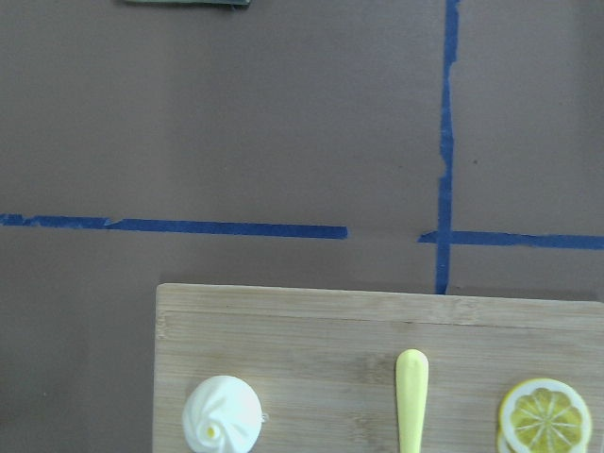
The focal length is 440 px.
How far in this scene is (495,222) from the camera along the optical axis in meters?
0.326

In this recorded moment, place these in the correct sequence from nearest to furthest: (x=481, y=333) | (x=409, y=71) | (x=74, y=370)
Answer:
(x=481, y=333), (x=409, y=71), (x=74, y=370)

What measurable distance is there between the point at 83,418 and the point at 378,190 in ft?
1.014

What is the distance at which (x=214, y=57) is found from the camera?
0.353 meters

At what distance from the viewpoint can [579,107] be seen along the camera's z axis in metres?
0.320

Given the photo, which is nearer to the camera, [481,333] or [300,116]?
[481,333]

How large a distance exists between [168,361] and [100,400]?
8.0 cm

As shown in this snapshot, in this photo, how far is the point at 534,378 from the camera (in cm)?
30.2

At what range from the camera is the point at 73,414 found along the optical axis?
1.201 feet

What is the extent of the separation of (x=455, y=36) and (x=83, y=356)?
1.291 ft

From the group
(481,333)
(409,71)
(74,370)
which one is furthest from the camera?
(74,370)

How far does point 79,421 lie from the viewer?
0.365m

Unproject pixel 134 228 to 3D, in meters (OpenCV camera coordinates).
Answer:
(-0.139, 0.003, 0.361)

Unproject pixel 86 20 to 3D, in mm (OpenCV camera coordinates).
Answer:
(-182, -172, 366)

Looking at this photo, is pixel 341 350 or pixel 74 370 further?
pixel 74 370

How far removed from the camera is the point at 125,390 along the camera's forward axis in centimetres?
36.1

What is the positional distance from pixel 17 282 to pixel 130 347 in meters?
0.116

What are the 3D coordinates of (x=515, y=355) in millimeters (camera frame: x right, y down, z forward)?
(150, 92, 308)

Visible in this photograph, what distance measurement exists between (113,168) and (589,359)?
0.388 meters

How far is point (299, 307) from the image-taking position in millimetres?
328

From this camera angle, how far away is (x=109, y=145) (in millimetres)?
363

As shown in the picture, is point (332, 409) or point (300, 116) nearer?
point (332, 409)

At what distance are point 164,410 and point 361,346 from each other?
161 mm
